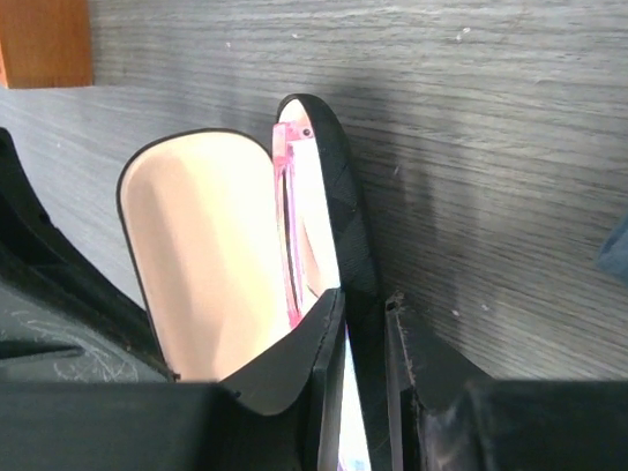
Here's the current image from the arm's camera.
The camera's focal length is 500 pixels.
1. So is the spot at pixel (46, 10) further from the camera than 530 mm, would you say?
no
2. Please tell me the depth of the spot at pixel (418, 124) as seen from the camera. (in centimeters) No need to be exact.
Estimated at 15 cm.
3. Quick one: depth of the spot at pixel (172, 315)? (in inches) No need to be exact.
About 8 in.
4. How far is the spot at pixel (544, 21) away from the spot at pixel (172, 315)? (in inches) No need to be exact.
6 in
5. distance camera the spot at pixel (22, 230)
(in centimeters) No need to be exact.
It's 20 cm away.
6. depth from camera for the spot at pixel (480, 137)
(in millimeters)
It's 139 mm away.
